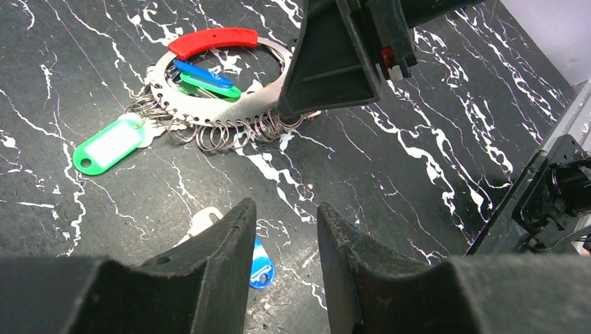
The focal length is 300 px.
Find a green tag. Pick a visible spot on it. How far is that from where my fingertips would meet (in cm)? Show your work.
Where the fingertips would meet: at (285, 205), depth ≈ 14.9 cm
Green tag: at (111, 144), depth ≈ 20.2 cm
Ahead = object depth - fingertip depth = 20.2 - 14.9 = 5.3 cm
Right of the fingertips ≈ -11.8 cm
Down from the fingertips ≈ -3.5 cm
Distance = sqrt(ahead^2 + right^2 + down^2) = sqrt(5.3^2 + (-11.8)^2 + (-3.5)^2) = 13.4 cm
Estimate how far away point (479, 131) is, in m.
0.362
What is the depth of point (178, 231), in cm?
20.5
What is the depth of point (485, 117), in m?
0.375
